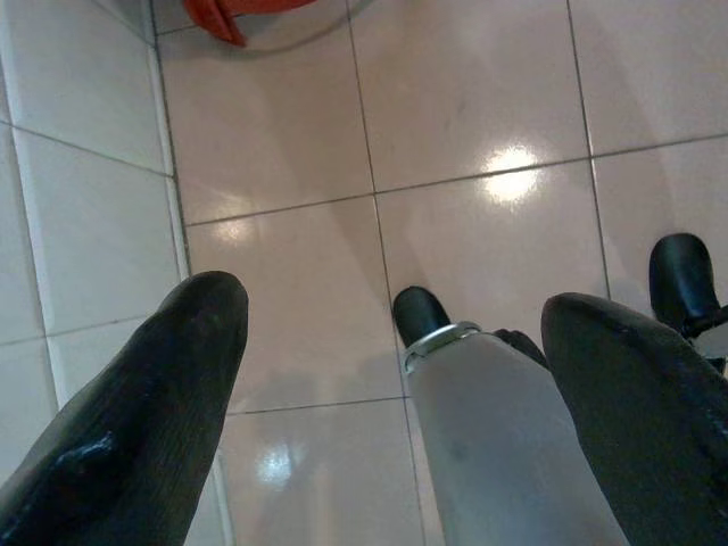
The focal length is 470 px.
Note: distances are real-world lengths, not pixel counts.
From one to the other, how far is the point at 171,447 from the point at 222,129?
2.225 ft

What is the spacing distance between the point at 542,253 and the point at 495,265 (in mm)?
63

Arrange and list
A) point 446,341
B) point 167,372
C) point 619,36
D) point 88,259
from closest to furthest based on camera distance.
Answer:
point 167,372, point 446,341, point 88,259, point 619,36

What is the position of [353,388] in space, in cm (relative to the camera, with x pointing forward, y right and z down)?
(66.2, -2.0, 16.6)

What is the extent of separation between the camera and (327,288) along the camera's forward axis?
660 millimetres

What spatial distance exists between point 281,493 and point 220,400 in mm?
688

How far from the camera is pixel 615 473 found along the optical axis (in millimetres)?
78

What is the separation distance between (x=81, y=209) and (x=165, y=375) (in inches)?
20.08

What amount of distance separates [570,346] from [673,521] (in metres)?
0.034

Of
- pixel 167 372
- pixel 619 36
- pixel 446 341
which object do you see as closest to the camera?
pixel 167 372

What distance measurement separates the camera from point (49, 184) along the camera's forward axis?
1.482 feet

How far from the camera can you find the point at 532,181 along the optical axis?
2.008 ft

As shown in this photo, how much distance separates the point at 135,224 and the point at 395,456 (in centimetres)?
47.2

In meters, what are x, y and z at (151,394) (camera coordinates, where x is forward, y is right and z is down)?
(0.062, -0.029, 0.016)

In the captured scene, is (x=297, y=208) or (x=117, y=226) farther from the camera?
(x=297, y=208)

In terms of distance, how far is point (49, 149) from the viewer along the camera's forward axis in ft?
1.492

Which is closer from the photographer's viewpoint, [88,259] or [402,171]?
[88,259]

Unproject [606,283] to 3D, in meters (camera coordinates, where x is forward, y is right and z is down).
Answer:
(0.602, 0.314, 0.015)

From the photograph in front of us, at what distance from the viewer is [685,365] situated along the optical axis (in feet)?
0.214

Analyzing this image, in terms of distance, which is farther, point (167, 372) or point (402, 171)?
point (402, 171)

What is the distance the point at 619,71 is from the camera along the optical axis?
0.586m

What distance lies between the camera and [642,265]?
0.592 metres

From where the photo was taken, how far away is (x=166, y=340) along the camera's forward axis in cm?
7.1
